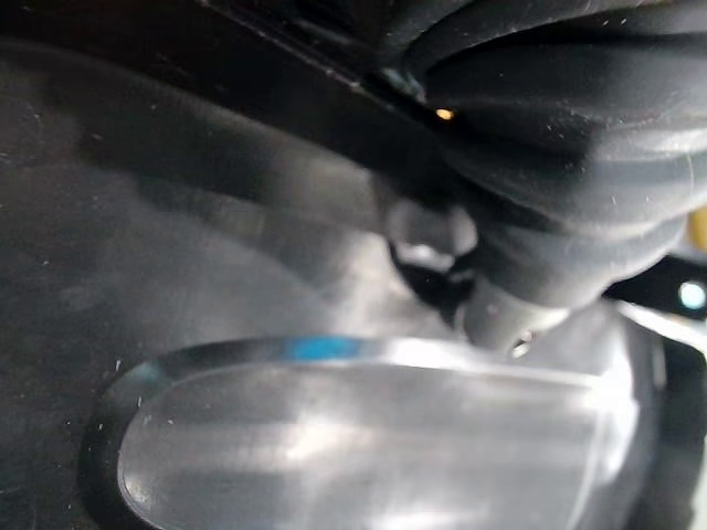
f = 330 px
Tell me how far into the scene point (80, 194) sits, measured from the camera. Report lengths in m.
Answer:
0.070
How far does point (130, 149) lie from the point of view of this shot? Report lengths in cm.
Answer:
6.9
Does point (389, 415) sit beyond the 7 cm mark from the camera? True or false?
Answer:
true
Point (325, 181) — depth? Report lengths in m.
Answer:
0.083
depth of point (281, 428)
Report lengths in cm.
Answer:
9.7
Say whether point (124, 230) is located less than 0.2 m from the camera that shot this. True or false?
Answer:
true
